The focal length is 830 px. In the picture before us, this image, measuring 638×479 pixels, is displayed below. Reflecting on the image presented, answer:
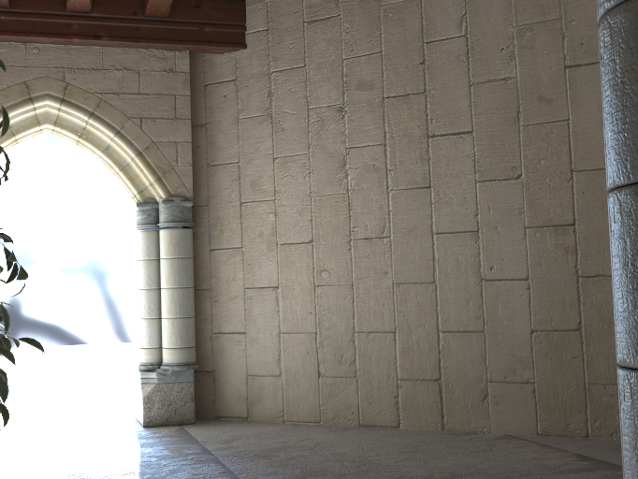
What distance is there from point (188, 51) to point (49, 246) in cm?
258

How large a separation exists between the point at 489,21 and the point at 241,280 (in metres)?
2.63

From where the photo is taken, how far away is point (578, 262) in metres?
5.40

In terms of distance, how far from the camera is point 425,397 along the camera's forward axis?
5.80 metres

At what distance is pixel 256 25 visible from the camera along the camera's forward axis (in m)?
6.56

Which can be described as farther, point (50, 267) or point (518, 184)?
point (50, 267)

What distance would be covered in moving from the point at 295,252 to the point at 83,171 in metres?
2.86

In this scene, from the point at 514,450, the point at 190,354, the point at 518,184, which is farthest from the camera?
the point at 190,354

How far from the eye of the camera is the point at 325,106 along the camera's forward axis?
20.5 ft

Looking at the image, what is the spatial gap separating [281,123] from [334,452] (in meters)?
2.63

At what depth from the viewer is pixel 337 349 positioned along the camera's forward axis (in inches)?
241

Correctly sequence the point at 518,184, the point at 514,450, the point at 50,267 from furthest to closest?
the point at 50,267, the point at 518,184, the point at 514,450

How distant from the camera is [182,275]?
6.39m

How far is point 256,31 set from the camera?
6.56 m

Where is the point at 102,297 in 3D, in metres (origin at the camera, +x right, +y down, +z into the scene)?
(-2.12, 0.57, 8.02)

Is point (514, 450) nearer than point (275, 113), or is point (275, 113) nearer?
point (514, 450)

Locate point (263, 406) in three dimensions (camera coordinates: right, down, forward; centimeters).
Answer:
(-43, 129, 636)

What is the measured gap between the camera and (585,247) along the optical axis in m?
5.39

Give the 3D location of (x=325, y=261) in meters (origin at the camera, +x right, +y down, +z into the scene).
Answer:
(0.04, 0.16, 6.19)

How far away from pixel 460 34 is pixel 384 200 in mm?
1263

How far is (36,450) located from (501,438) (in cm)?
303

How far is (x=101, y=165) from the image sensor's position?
8116 mm

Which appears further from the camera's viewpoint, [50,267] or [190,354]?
[50,267]
